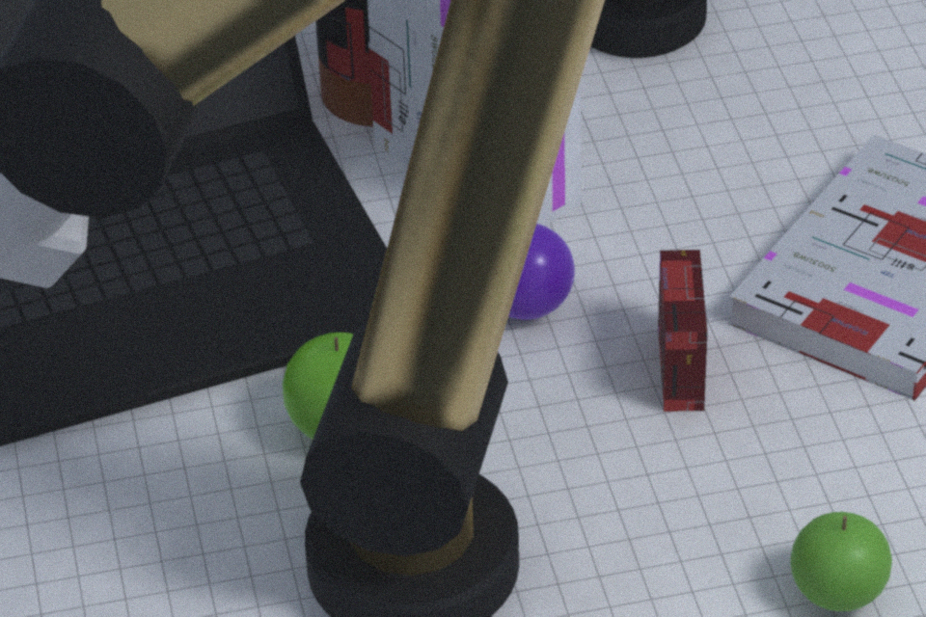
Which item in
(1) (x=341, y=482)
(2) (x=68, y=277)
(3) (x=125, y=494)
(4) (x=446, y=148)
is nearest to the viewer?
(4) (x=446, y=148)

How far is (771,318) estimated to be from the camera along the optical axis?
1.943 m

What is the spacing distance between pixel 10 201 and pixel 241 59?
0.180 m

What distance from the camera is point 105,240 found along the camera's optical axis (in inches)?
79.93

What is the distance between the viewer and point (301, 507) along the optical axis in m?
1.849

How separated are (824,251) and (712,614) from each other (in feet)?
1.059

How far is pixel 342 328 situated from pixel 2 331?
230mm

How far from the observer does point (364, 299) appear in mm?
1978

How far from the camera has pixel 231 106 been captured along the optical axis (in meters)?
2.108

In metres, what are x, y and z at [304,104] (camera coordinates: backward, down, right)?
(-2.126, -0.149, -0.116)

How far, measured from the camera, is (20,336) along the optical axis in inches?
77.13

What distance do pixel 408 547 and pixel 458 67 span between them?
0.343m

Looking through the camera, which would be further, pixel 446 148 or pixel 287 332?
pixel 287 332

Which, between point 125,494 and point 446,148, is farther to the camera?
point 125,494

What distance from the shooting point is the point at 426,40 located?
6.563 ft

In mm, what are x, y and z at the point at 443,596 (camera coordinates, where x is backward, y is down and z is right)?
(-1742, 172, -12)

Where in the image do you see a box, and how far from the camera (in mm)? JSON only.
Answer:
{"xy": [682, 331], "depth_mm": 1858}

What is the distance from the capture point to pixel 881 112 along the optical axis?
2.136m
